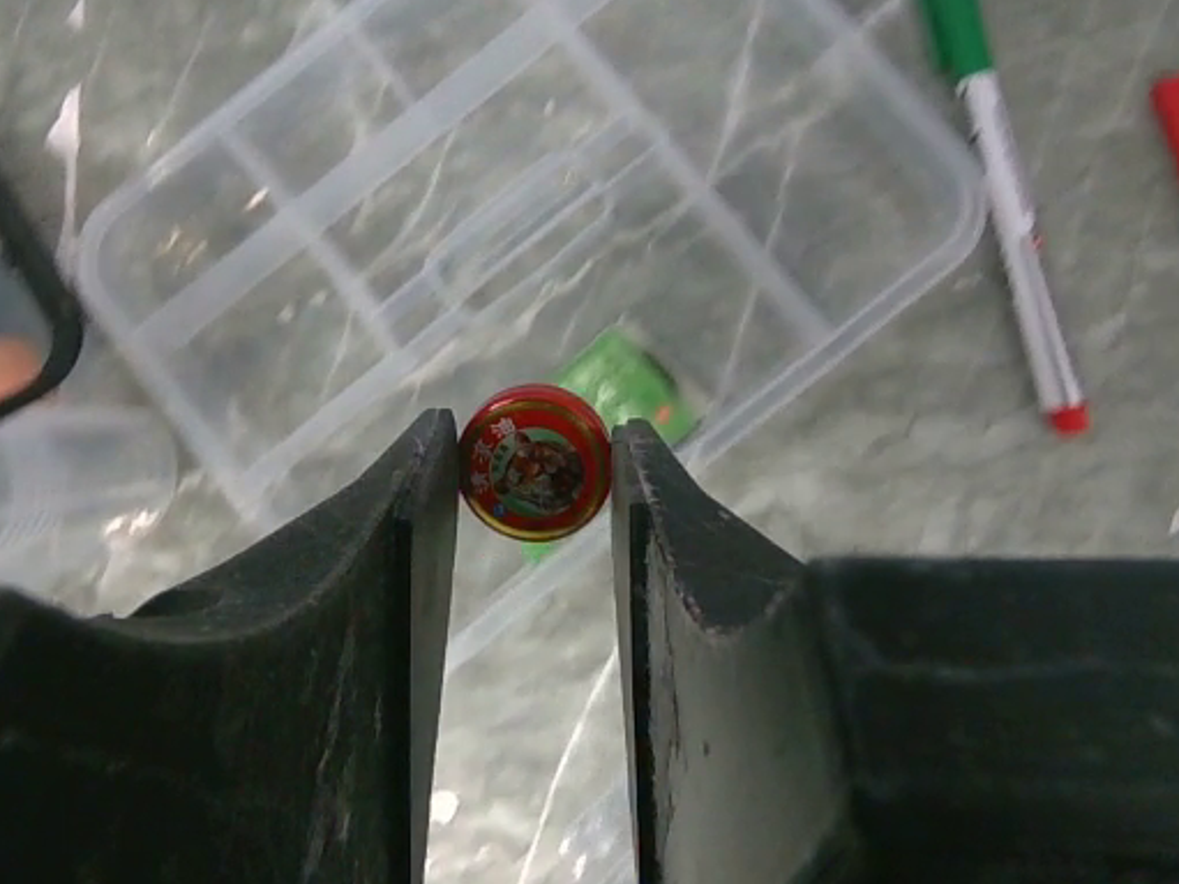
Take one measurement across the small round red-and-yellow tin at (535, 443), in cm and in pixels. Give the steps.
Actual span ≈ 2.6 cm
Edge pixels: (535, 384), (535, 541)
Span in pixels = 541 − 384 = 157 px
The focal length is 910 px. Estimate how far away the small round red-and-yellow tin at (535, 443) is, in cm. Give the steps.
Depth = focal length × actual span ÷ span in pixels = 910 × 2.6 ÷ 157 = 15.1 cm
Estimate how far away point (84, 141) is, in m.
0.275
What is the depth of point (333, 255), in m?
0.266
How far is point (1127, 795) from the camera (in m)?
0.030
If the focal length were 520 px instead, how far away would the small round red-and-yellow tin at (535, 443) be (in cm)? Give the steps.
Depth = focal length × actual span ÷ span in pixels = 520 × 2.6 ÷ 157 = 8.6 cm
